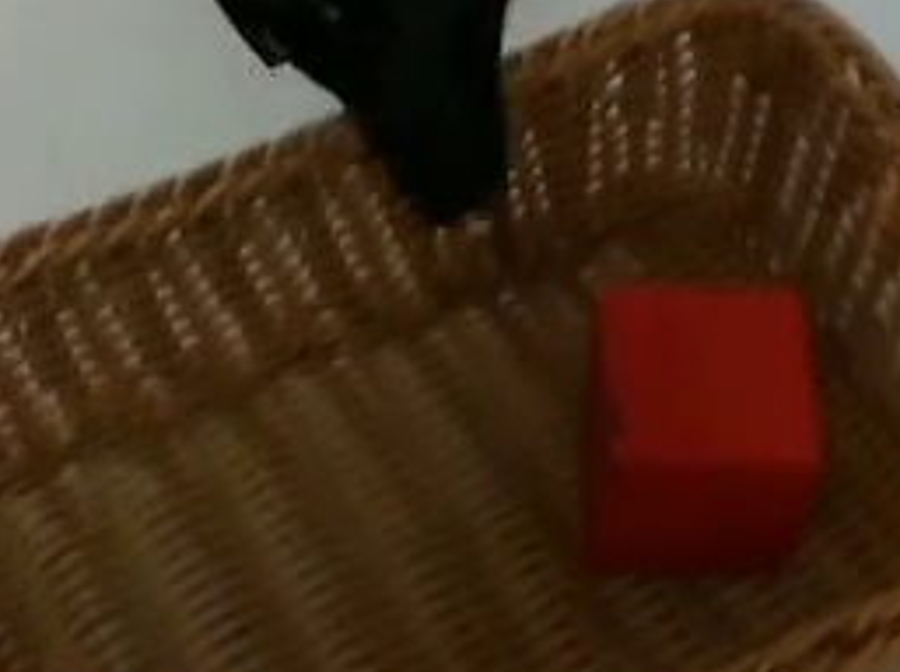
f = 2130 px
Check this for me: is the cube at (x=709, y=418) narrower than 0.079 meters?
yes
Considering only horizontal position, should the cube at (x=709, y=418) be moved right or left to be centred in the frame?
left
